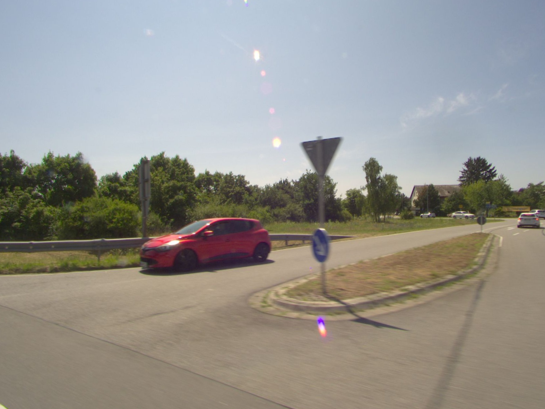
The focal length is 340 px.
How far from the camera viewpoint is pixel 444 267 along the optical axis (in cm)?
860

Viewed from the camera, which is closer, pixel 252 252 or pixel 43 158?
pixel 252 252

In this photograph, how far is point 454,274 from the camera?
8002mm

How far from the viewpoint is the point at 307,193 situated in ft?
184

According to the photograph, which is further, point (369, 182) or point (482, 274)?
point (369, 182)

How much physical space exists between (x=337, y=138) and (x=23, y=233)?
108ft

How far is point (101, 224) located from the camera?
95.8 ft

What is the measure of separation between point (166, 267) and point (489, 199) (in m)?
82.0

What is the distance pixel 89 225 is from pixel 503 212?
82221mm

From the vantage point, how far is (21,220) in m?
29.8

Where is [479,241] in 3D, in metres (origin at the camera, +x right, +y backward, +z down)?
(10.31, -16.30, 1.80)

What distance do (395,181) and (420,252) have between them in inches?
1762

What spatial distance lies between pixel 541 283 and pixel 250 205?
46259mm

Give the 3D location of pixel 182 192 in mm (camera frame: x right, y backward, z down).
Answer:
(-10109, -39129, -1269)

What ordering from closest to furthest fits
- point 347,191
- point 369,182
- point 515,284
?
point 515,284, point 369,182, point 347,191

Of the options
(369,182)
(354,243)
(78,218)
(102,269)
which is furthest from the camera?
(369,182)

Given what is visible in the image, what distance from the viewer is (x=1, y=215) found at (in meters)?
29.6

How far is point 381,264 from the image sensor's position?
9.16 m

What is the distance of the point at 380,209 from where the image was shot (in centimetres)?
5123

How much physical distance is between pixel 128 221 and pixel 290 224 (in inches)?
789

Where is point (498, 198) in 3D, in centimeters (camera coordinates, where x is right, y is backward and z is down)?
(5043, -7293, -127)

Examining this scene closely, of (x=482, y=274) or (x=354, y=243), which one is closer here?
(x=482, y=274)

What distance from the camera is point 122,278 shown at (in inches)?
337
